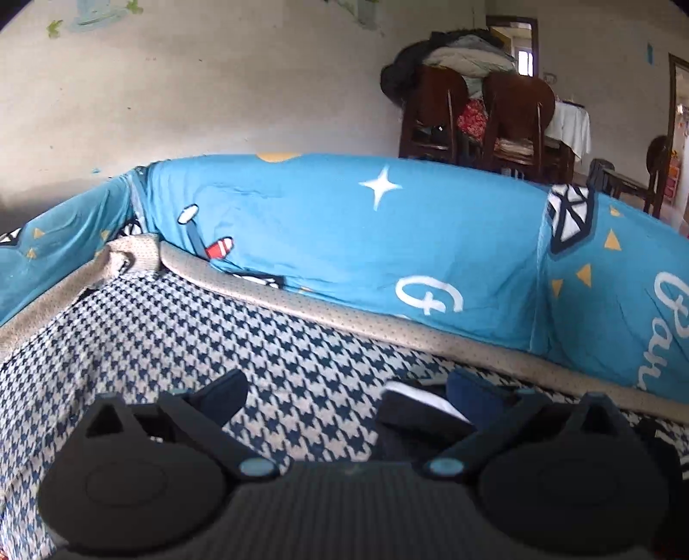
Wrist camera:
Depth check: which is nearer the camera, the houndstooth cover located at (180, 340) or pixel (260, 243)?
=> That would be the houndstooth cover located at (180, 340).
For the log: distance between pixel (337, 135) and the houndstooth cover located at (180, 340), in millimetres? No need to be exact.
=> Around 1238 mm, point to point.
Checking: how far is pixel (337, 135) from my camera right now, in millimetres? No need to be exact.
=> I'd estimate 1303 mm.
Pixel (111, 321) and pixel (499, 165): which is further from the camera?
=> Pixel (499, 165), I'd say.
